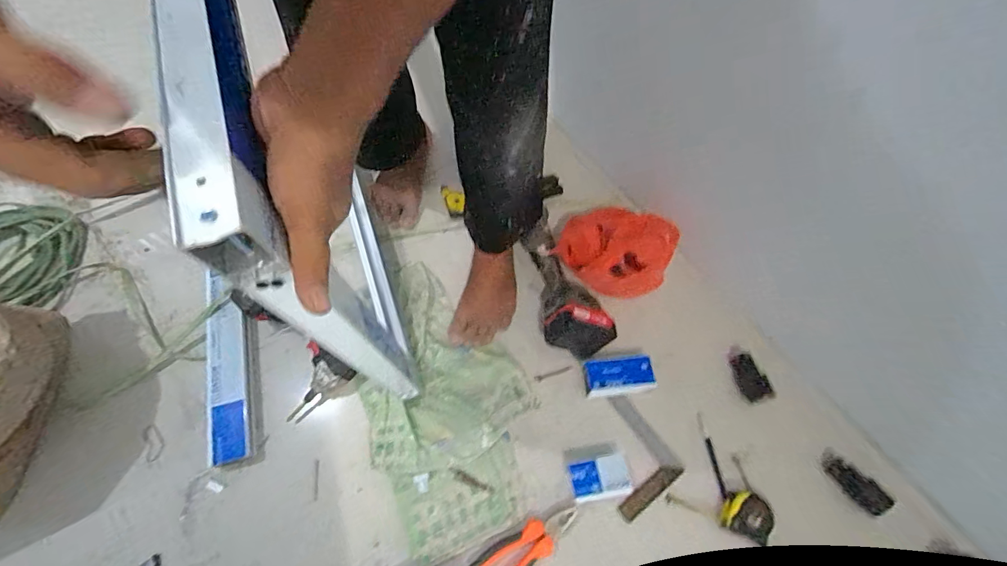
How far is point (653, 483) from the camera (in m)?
0.71
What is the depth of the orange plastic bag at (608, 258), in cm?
80.8
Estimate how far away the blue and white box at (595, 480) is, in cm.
69.2
